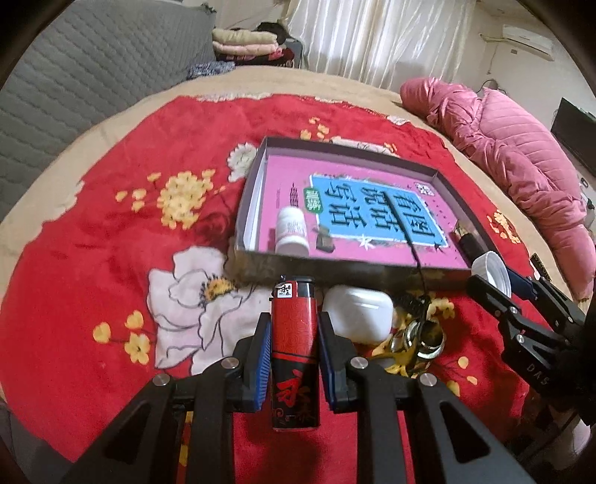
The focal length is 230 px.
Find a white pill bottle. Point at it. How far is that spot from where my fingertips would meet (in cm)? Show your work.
Where the fingertips would meet: at (295, 320), depth ≈ 13.1 cm
White pill bottle: at (292, 231), depth ≈ 17.6 cm
Forward = object depth − fingertip depth = 17.6 − 13.1 = 4.5 cm
Right of the fingertips ≈ -0.2 cm
Down from the fingertips ≈ -5.8 cm
Distance = √(forward² + right² + down²) = √(4.5² + (-0.2)² + (-5.8)²) = 7.3 cm
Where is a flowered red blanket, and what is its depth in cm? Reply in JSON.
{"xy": [112, 242], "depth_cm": 17.3}
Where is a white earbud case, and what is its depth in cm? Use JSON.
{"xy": [358, 311], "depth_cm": 16.6}
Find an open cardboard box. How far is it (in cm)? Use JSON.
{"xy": [335, 270], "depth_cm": 16.8}
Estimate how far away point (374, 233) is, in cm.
22.8
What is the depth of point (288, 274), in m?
0.17
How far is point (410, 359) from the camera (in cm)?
13.7
